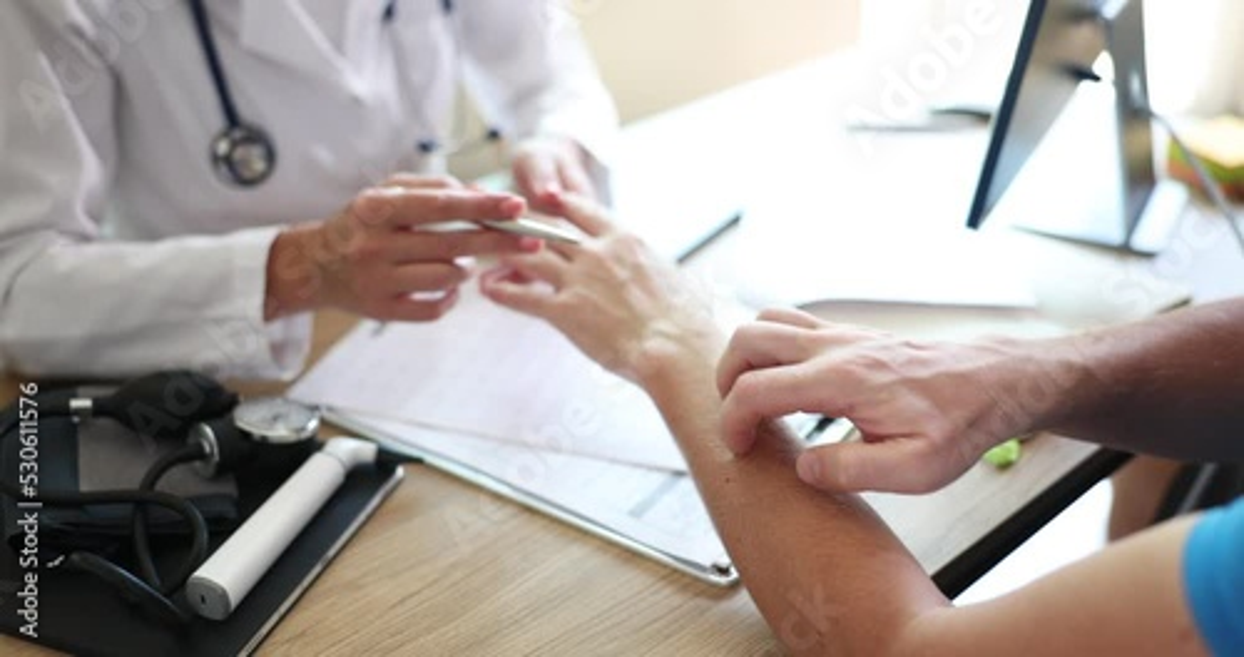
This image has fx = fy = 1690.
Give me the depth of the clipboard located at (x=543, y=503). I need it in centimeters. Number only.
Answer: 96.6
Where along the depth axis is the medical instrument on desk located at (x=274, y=528), counting from the camera? I need it in centimeters. Number only.
Answer: 91.1
Depth reading at pixel (x=272, y=469)? I need it in centimeters. Number only.
Answer: 96.8
